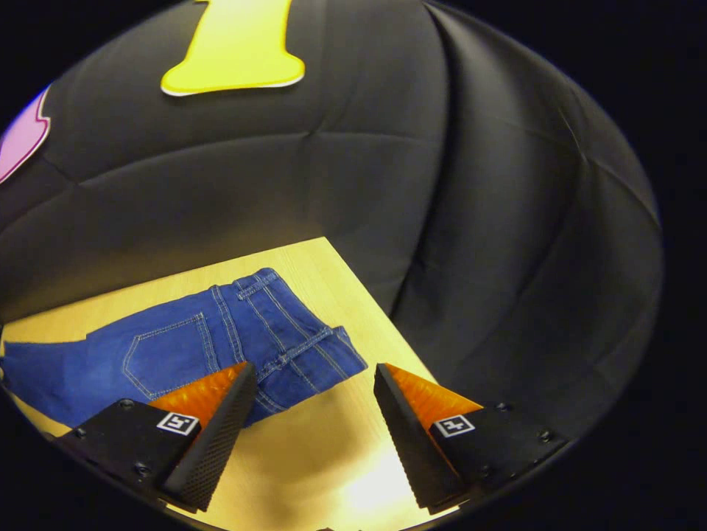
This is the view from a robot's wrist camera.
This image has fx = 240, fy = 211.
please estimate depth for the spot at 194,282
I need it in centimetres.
That's 30.5 cm.

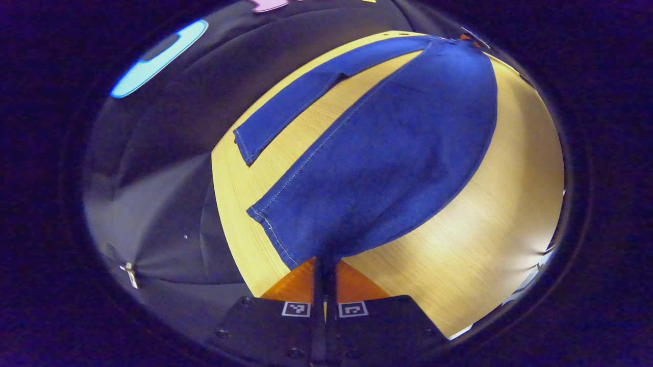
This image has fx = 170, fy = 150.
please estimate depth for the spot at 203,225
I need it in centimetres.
That's 41.3 cm.

